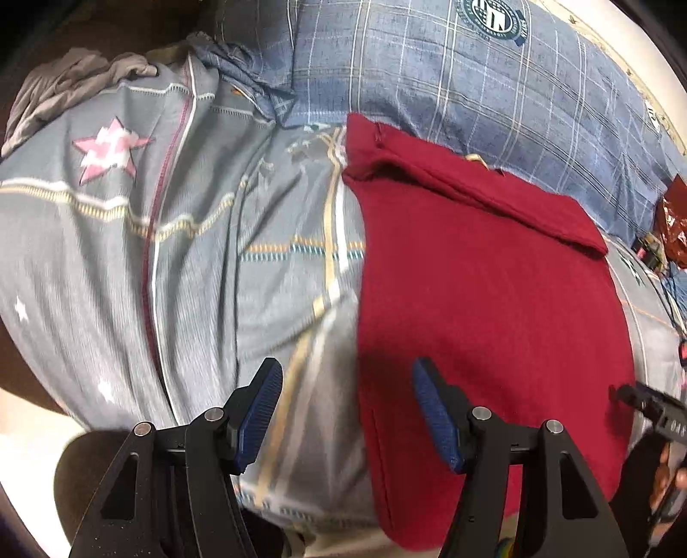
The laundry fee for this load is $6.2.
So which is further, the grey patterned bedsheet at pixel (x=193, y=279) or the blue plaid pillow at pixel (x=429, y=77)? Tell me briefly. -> The blue plaid pillow is the more distant one.
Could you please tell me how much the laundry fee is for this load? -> $6.2
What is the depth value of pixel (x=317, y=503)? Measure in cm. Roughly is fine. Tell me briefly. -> Depth: 11 cm.
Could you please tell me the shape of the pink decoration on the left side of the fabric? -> A five-pointed star
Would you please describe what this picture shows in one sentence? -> A dark red garment lies on grey patterned fabric in front of a blue plaid pillow-like item, with black gripper fingers in the foreground.
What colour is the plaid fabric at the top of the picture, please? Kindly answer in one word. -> Blue
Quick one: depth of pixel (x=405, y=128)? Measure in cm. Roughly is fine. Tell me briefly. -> 38 cm, roughly.
